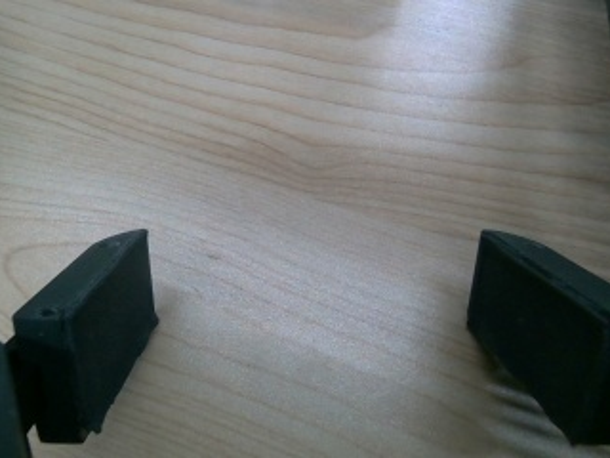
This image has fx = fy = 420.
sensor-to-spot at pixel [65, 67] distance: 13.9 cm.
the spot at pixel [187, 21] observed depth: 15.4 cm.
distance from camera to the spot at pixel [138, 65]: 14.1 cm.
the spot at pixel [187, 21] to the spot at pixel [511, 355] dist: 15.1 cm.
